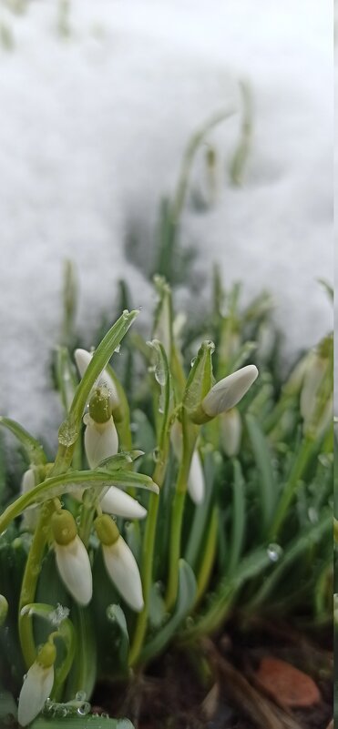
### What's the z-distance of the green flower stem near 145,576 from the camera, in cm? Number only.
31.7

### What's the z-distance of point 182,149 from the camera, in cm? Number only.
45.5

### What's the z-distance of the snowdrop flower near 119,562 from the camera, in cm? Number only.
29.3

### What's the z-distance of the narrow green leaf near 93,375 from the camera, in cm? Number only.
27.0

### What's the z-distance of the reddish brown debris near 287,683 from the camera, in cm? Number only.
35.4

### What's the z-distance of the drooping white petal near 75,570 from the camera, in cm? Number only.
28.5

